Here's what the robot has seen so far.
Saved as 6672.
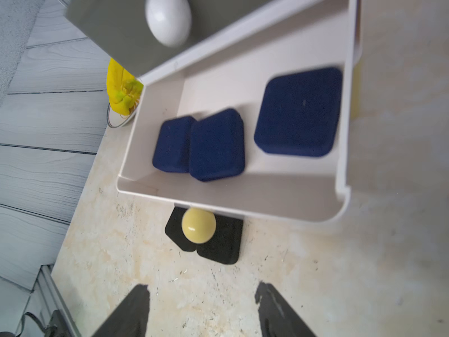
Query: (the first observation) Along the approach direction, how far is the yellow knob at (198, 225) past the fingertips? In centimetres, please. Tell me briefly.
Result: About 5.9 cm along the axis.
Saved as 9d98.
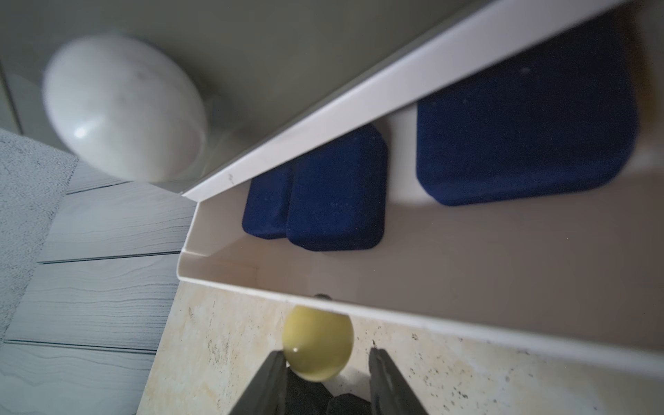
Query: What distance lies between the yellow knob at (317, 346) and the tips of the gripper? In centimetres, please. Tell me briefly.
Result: Approximately 1.8 cm.
